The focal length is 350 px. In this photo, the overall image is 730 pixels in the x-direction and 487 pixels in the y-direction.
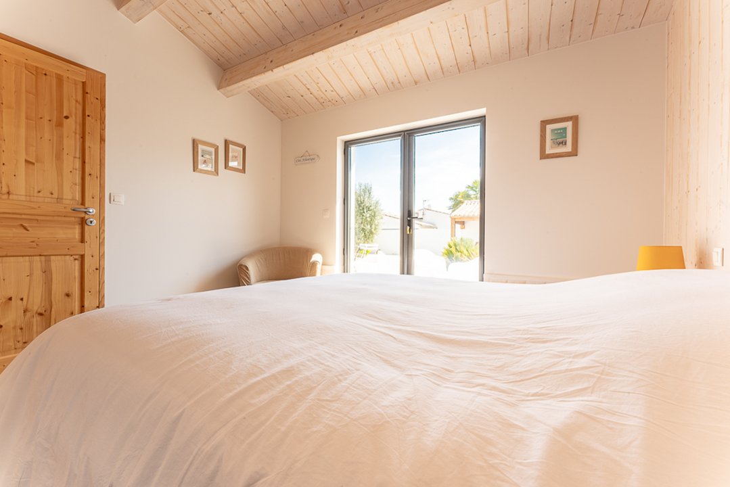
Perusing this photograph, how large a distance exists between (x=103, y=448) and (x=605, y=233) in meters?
3.15

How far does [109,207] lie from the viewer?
2939 millimetres

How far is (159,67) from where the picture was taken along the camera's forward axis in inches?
130

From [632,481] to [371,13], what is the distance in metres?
3.14

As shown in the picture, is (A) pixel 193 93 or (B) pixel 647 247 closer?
(B) pixel 647 247

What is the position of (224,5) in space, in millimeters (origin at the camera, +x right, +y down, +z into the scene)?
(-1231, -2096, 3053)

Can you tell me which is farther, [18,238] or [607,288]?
[18,238]

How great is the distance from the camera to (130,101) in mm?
3080

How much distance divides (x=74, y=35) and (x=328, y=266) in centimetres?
304

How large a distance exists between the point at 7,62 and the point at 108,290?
1731 millimetres

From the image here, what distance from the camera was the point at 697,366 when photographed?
53cm

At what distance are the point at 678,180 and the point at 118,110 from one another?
4263mm

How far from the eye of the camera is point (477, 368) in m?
0.66

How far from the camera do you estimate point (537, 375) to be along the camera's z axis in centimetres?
61

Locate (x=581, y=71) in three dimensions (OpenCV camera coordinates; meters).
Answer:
(1.73, -1.38, 2.78)

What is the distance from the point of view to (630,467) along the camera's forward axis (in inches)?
16.0

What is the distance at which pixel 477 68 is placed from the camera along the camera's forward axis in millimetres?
3217

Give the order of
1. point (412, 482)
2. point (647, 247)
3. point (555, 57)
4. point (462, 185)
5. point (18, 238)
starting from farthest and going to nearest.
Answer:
point (462, 185) → point (555, 57) → point (18, 238) → point (647, 247) → point (412, 482)

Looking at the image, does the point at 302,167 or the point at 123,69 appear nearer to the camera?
the point at 123,69

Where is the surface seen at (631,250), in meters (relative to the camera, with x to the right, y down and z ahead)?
(2.00, 0.05, 2.61)

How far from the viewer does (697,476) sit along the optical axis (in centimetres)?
40

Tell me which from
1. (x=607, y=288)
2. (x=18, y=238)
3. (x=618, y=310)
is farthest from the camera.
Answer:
(x=18, y=238)

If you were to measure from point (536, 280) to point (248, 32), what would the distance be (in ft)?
11.3
